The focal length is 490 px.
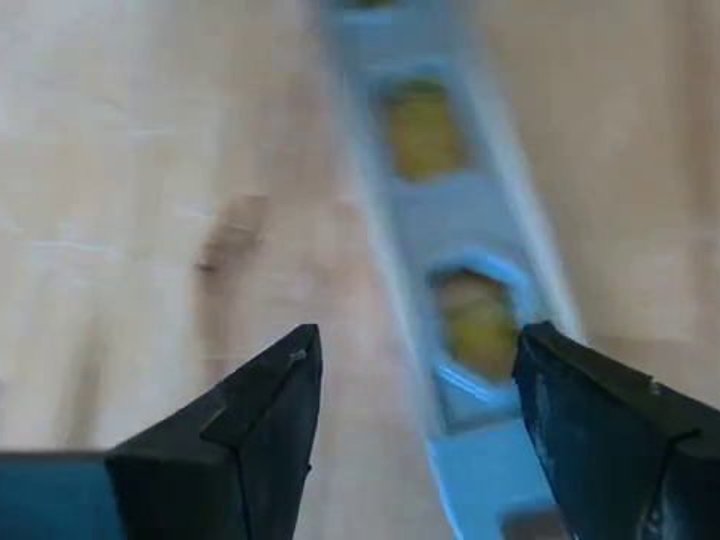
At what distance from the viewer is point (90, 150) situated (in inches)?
5.64

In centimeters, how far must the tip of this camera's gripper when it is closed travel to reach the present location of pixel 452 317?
1.2

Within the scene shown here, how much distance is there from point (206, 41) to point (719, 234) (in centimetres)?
15.5

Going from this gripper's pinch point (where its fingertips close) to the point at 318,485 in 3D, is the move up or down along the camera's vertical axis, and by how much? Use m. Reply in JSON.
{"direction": "down", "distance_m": 0.032}

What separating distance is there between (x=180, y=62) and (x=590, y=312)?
0.452 feet

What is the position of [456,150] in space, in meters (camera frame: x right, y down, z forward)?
(0.025, -0.030, 0.124)

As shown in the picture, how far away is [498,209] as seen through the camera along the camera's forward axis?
0.387 feet

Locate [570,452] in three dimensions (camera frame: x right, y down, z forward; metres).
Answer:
(0.035, 0.031, 0.081)

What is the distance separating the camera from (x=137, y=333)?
0.127m

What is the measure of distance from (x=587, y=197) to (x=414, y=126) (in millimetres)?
49

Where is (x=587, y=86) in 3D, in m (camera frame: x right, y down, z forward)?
(0.064, -0.052, 0.136)

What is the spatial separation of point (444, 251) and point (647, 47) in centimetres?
9.0

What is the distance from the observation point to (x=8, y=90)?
0.497 ft

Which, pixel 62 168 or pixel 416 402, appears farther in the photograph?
pixel 62 168

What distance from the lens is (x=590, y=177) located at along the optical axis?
129 millimetres

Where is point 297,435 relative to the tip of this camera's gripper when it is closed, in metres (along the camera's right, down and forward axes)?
(-0.023, 0.011, -0.023)

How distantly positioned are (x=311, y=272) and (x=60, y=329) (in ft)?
0.222

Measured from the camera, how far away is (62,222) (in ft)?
0.450

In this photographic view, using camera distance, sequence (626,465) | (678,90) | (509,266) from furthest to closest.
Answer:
(678,90) > (509,266) > (626,465)

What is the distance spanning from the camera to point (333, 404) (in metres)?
0.118

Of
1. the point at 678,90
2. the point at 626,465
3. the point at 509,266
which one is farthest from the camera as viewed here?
the point at 678,90

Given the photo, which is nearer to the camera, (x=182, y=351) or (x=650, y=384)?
(x=650, y=384)

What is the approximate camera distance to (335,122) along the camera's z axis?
13.9cm

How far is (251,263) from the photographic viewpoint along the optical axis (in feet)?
0.425

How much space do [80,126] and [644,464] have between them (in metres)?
0.162

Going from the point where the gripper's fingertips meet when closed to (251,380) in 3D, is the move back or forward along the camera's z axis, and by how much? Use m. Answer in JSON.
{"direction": "back", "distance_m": 0.033}

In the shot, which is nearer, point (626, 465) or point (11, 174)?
point (626, 465)
